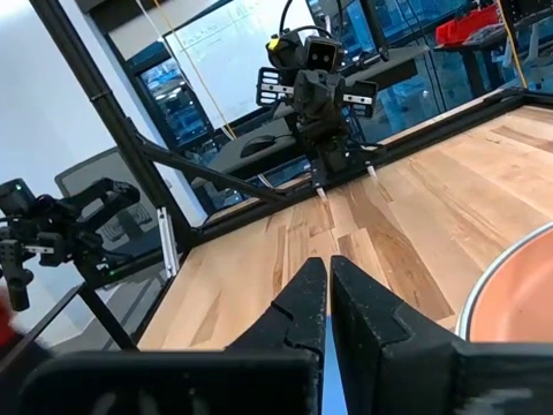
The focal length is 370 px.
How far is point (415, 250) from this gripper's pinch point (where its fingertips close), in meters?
0.356

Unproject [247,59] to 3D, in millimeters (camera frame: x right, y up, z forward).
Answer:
(-244, 1244, 3133)

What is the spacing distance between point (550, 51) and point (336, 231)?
3.398m

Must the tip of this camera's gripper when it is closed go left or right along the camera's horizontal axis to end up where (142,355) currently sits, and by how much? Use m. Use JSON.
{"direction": "left", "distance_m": 0.028}

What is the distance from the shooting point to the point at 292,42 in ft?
2.023

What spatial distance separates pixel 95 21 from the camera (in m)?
3.342

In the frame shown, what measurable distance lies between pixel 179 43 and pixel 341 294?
3.476 m

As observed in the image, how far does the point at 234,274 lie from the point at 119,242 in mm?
2107

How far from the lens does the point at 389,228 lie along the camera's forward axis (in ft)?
1.645

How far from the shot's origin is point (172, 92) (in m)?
3.480

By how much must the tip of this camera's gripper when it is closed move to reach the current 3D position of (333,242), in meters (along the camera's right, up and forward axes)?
(0.069, -0.033, 0.431)

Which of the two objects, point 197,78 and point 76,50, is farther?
point 197,78

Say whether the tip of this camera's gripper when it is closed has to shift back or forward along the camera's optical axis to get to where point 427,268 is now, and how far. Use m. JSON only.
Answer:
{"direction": "forward", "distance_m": 0.281}

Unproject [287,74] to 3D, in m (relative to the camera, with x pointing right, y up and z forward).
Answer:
(0.019, 0.221, 0.618)

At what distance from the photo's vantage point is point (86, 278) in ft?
2.793

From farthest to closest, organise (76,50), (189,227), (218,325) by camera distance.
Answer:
1. (189,227)
2. (76,50)
3. (218,325)

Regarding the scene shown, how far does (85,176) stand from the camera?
7.630ft

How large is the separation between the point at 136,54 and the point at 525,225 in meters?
3.674

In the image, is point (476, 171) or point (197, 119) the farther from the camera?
point (197, 119)

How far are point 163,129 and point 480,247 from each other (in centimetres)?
360.0

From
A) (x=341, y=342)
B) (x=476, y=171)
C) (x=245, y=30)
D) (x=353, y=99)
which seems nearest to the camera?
(x=341, y=342)

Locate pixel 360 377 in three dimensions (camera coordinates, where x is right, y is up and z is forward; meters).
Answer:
(0.016, -0.033, 0.071)

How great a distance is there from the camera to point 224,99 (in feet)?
10.664

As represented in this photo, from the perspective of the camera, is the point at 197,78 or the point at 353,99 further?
the point at 197,78

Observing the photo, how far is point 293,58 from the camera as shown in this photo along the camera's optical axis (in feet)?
2.045

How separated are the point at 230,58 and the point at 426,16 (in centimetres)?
170.0

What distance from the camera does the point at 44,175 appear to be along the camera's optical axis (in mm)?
2660
